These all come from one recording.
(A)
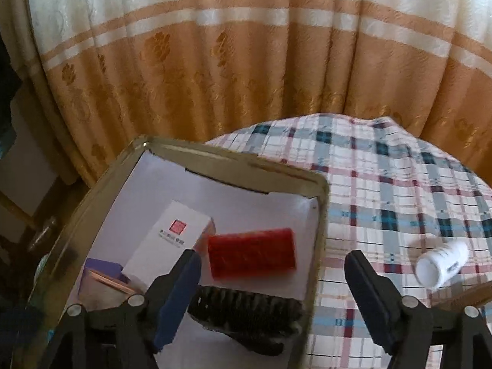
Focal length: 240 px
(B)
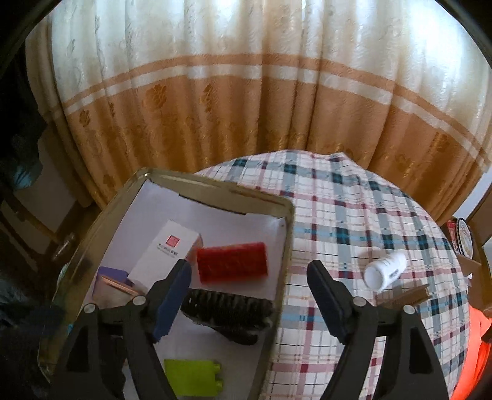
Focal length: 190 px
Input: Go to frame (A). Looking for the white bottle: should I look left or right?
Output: right
